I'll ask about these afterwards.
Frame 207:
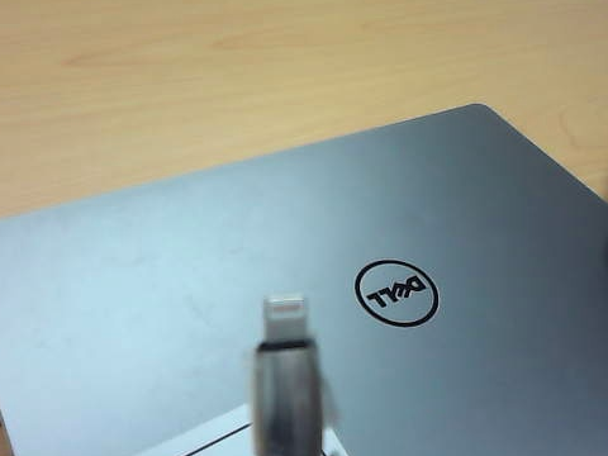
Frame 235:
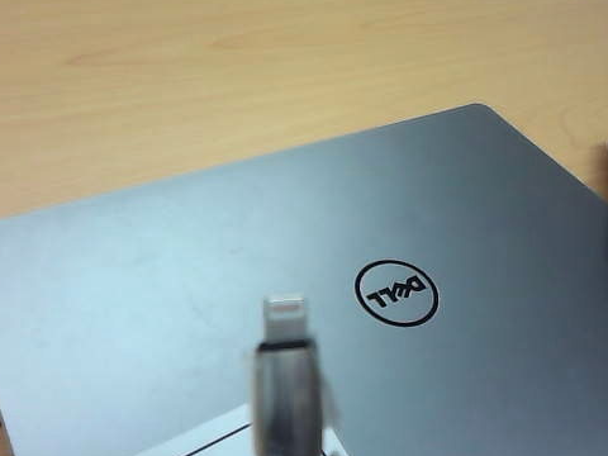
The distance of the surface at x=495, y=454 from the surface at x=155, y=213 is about 18.7 centimeters.
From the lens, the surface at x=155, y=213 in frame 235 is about 28.5 centimeters away.
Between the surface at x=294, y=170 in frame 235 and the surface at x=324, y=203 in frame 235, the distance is 3.0 centimeters.
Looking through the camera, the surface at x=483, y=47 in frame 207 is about 51.3 centimeters away.
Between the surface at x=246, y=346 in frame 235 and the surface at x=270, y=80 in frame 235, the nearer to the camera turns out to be the surface at x=246, y=346 in frame 235.
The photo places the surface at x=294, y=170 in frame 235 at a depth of 32.2 centimeters.
